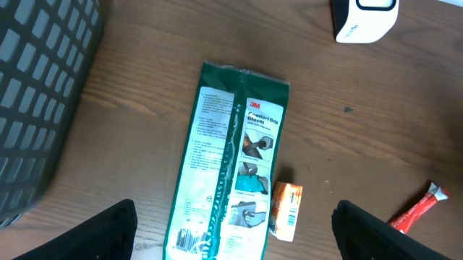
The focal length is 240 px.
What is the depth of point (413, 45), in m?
0.45
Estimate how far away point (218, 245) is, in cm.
31.0
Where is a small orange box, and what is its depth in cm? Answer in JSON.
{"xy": [286, 191], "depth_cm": 32.3}
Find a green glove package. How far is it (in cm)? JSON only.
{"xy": [221, 203], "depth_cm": 31.3}
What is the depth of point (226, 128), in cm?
32.9
